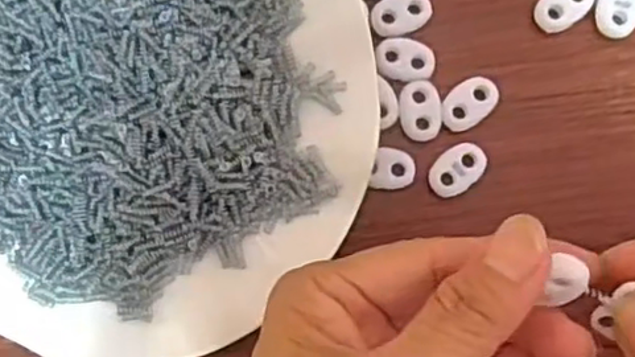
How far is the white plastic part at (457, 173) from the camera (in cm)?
29.3
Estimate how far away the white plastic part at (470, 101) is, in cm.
29.5
